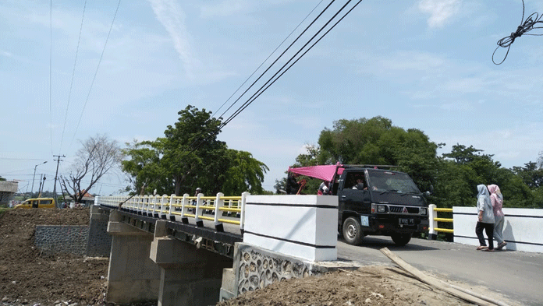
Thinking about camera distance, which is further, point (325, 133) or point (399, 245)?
point (325, 133)

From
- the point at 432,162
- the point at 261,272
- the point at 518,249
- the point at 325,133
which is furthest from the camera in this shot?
the point at 325,133

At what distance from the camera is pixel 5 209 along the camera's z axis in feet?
110

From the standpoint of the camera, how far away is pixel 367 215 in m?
8.01

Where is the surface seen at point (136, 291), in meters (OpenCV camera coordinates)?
(-8.76, 9.04, 23.88)

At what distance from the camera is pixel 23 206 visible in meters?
42.2

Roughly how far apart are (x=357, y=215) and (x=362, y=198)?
40 centimetres

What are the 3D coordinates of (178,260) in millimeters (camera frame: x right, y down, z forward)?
(-3471, 4008, 13656)

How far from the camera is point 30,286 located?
21438 mm

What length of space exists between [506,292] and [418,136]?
3219 centimetres

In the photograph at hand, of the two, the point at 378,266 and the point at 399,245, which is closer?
the point at 378,266

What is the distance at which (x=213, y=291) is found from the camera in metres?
14.6

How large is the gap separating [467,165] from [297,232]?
1871 inches

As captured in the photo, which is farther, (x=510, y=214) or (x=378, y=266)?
(x=510, y=214)

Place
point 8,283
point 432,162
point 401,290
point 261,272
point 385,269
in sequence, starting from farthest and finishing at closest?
point 432,162, point 8,283, point 261,272, point 385,269, point 401,290

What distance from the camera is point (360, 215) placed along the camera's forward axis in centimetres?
820

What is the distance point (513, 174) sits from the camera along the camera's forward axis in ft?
168

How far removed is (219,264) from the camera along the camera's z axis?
14.8 metres

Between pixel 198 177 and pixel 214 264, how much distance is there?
21575 mm

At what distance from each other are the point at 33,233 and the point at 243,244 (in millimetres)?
28851

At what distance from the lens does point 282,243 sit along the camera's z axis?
628 centimetres

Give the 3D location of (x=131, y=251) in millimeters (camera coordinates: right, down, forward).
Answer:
(-9276, 6563, 24297)

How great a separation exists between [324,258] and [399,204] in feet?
11.4
